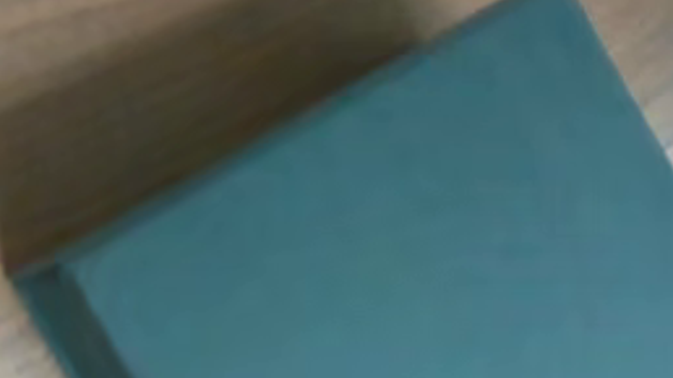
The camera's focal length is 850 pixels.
camera to the point at (x=366, y=191) distance pls
[A] 53 cm
[B] 25 cm
Answer:
B
Is the point at (x=562, y=348) farther from the camera than the point at (x=272, y=175), or is it the other way around?
[A] the point at (x=272, y=175)
[B] the point at (x=562, y=348)
Answer:
B
Is it the point at (x=350, y=340) or the point at (x=298, y=22) that's farther from the camera?
[A] the point at (x=350, y=340)
[B] the point at (x=298, y=22)
Answer:
B
Tell me the distance between the camera and the point at (x=149, y=194).
[A] 19 cm
[B] 30 cm
Answer:
B
